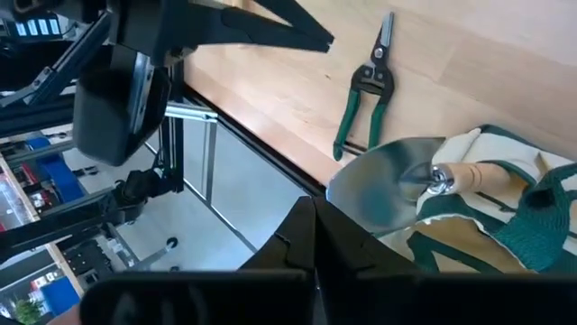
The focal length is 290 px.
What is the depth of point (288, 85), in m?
0.390
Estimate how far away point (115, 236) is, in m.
3.608
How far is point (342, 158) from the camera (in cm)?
37.1
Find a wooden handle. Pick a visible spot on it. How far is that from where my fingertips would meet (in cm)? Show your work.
Where the fingertips would meet: pixel (315, 210), depth ≈ 10.9 cm
Wooden handle: pixel (478, 177), depth ≈ 15.4 cm
Ahead = object depth − fingertip depth = 15.4 − 10.9 = 4.5 cm
Right of the fingertips ≈ 9.1 cm
Down from the fingertips ≈ -1.0 cm
Distance = √(ahead² + right² + down²) = √(4.5² + 9.1² + (-1.0)²) = 10.2 cm
